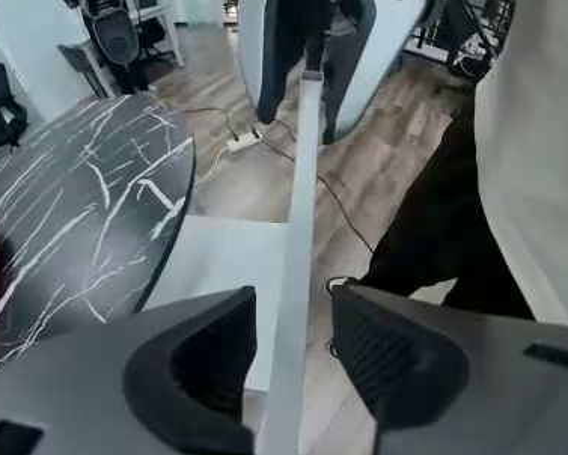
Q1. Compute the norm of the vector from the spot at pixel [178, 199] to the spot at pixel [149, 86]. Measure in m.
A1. Roughly 2.421 meters.

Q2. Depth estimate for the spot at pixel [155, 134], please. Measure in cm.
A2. Roughly 40.4 centimeters.

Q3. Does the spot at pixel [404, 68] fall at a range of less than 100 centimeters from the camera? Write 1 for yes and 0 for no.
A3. 0

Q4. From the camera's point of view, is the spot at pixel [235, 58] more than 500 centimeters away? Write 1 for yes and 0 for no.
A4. 0

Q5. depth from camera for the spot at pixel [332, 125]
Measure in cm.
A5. Roughly 11.3 centimeters.

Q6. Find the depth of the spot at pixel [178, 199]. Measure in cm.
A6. Roughly 32.0 centimeters.

